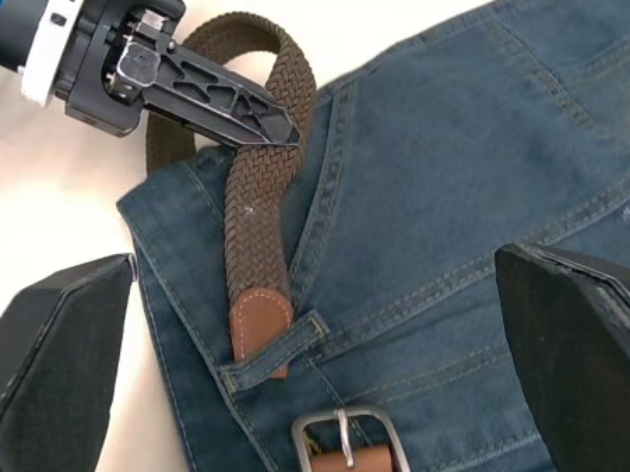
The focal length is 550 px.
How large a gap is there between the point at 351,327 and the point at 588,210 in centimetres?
12.7

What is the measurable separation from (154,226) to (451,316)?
0.148 m

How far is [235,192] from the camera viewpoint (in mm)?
252

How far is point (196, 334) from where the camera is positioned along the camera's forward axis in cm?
24.8

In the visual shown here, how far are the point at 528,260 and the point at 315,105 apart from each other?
229 mm

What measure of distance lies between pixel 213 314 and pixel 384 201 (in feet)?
0.326

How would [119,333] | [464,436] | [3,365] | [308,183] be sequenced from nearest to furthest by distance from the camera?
1. [3,365]
2. [119,333]
3. [464,436]
4. [308,183]

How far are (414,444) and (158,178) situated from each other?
17.4 centimetres

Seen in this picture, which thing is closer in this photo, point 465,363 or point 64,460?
point 64,460

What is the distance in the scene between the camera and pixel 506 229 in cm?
26.4

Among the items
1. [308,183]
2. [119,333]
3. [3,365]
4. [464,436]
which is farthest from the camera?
[308,183]

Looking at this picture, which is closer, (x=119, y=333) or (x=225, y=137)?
(x=119, y=333)

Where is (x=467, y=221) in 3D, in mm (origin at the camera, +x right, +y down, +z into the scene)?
(73, -7, 268)

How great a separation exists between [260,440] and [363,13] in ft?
0.843

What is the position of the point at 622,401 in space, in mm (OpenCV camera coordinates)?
(36, 19, 66)

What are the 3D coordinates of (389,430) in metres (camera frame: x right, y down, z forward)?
(0.029, 0.076, 0.216)

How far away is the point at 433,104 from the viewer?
30.1 cm

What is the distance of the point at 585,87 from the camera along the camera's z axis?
29.9 centimetres

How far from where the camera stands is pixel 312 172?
28.4cm

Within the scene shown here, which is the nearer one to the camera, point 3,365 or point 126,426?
point 3,365

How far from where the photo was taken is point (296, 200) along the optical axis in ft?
0.915

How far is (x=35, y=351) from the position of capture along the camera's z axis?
2.55 inches

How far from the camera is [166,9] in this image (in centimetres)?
21.0
